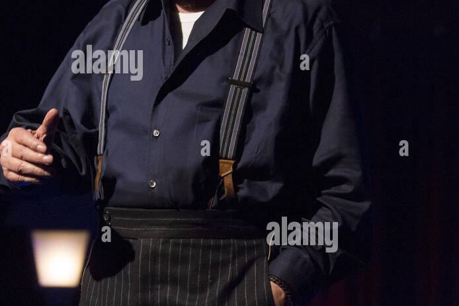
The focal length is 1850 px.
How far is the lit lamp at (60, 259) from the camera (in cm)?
606.6
